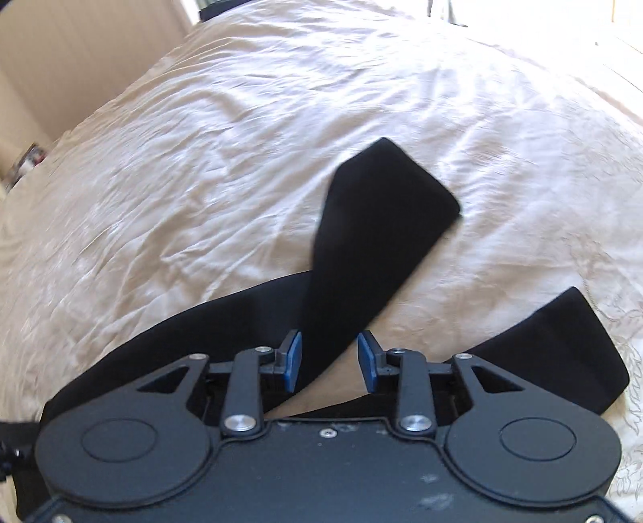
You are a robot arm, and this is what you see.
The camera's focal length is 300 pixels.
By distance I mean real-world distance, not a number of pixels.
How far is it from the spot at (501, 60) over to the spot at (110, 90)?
The spot at (110, 90) lies at a distance from the spot at (501, 60) of about 1.275 m.
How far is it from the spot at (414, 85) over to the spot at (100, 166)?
The spot at (100, 166) lies at a distance from the spot at (414, 85) of about 0.621 m.
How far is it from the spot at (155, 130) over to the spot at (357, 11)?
The spot at (357, 11) lies at a distance from the spot at (155, 130) of about 0.632 m.
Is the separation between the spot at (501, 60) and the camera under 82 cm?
Yes
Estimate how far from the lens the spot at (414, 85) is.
Looking through the camera, the spot at (414, 85) is about 0.364 m away.
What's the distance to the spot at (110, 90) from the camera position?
The spot at (110, 90) appears at a camera distance of 0.784 m.
